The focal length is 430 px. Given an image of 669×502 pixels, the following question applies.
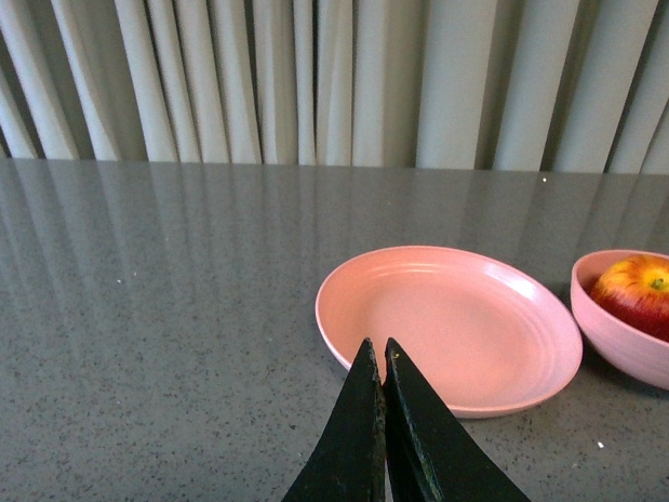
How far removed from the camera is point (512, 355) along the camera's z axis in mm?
319

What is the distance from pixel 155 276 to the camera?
414 mm

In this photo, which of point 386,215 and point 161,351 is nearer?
point 161,351

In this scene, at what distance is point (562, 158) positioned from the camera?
0.710 m

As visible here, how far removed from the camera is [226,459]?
0.243 m

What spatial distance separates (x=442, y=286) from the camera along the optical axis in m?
0.396

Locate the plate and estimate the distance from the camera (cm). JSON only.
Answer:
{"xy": [452, 325], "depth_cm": 35.0}

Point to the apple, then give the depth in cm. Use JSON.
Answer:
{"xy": [639, 293], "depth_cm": 29.8}

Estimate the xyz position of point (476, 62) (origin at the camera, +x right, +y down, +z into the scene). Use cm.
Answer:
(20.4, -27.2, 62.1)

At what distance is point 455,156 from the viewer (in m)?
0.701

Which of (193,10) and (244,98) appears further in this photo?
(244,98)

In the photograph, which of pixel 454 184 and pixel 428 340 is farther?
pixel 454 184

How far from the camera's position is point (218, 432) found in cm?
25.9

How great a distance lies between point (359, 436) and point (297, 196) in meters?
0.549

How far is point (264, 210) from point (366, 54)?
0.275 meters

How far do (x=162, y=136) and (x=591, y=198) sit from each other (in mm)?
661

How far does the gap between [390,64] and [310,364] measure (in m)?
0.492

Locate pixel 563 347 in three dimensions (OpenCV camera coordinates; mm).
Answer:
(162, 68, 303)

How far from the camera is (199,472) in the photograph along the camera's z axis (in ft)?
0.774
